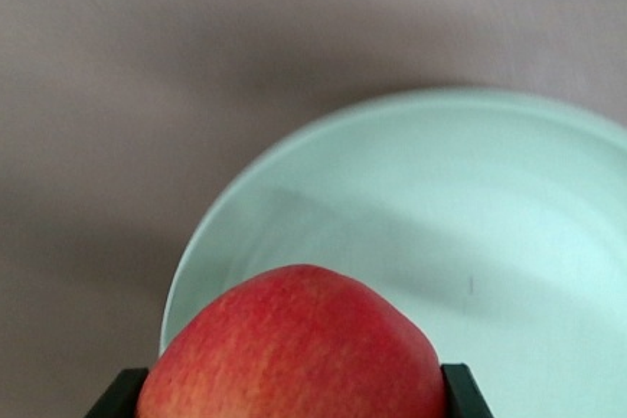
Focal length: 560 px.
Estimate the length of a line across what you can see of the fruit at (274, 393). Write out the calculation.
Real size ≈ 7.2 cm
Opposite edges: (140, 393), (444, 393)
Apparent size = 444 − 140 = 304 px
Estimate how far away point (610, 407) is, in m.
0.217
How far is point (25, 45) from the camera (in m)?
0.230
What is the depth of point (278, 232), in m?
0.222
